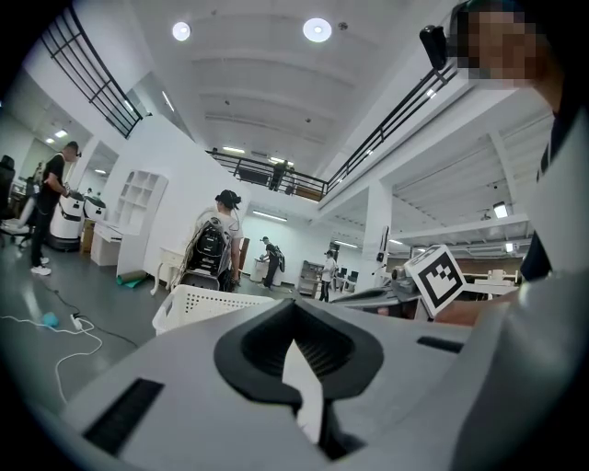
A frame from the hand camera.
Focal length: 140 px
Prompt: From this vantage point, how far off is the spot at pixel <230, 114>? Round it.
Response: 450cm

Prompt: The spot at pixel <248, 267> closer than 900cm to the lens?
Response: yes

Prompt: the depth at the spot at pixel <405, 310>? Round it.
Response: 14cm

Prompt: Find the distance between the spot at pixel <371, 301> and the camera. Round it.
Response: 18cm

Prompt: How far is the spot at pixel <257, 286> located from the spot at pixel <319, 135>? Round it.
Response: 607cm

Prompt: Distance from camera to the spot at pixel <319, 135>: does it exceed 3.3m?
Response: yes

